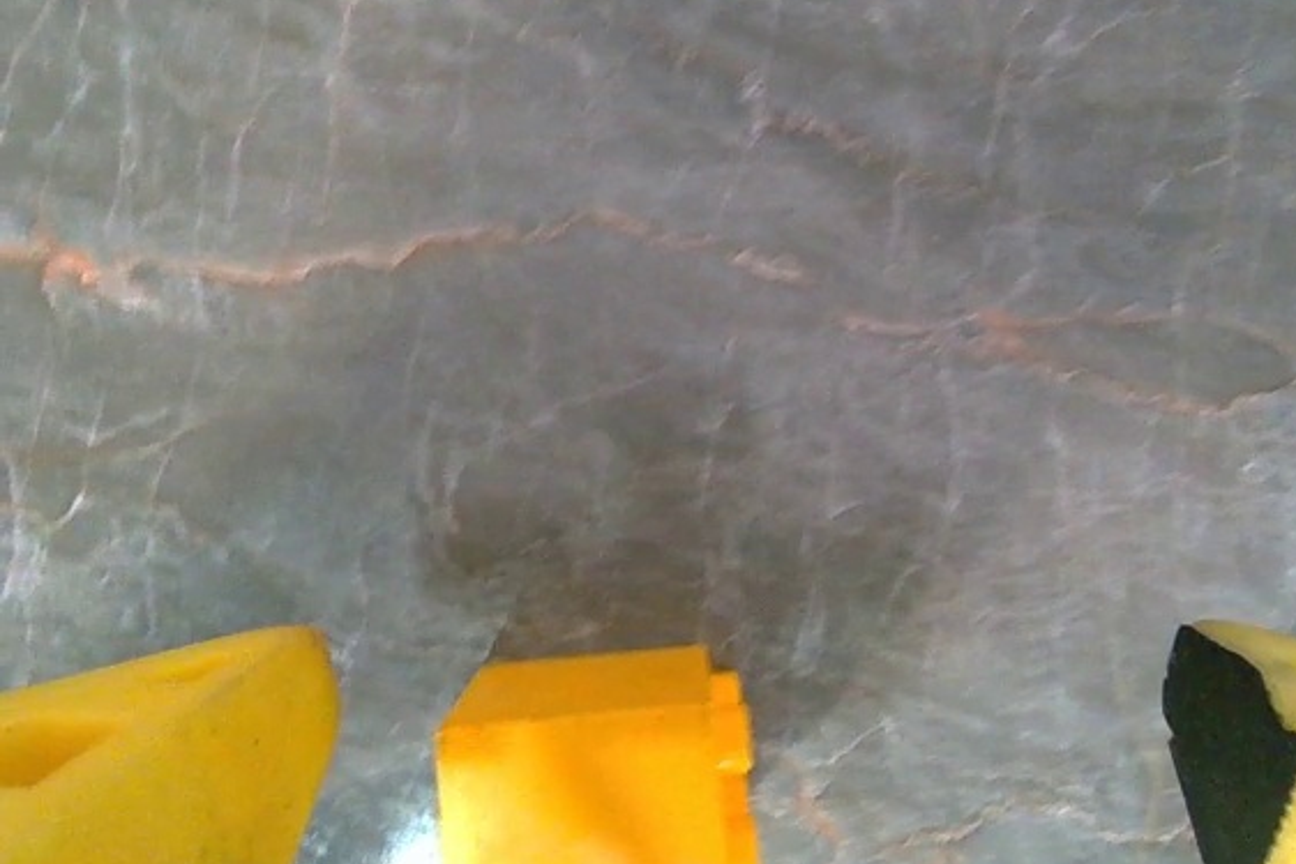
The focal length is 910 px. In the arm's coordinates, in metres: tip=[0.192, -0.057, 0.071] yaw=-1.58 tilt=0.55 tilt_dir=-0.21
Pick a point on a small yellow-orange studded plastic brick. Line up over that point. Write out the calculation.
Small yellow-orange studded plastic brick: at (598, 777)
Where the gripper would land: (699, 571)
Offset right in the image ≈ -0.016 m
Offset up in the image ≈ -0.022 m
Image right, in the arm's axes = (cos(yaw), sin(yaw)) = (cos(-1.58), sin(-1.58)) = (-0.009, -1.000)
Image up, in the arm's axes = (-sin(yaw), cos(yaw)) = (1.000, -0.009)
Move = offset right × image right + offset up × image up = -0.016 × (-0.009, -1.000) + (-0.022) × (1.000, -0.009) = (-0.022, 0.016) m
Goal = tip + move = (0.192, -0.057) + (-0.022, 0.016) = (0.170, -0.041) m
Length of the move = √((-0.022)² + 0.016²) = 0.027 m
Lined up already (within 0.02 m)? 0.027 ≥ 0.02, so no
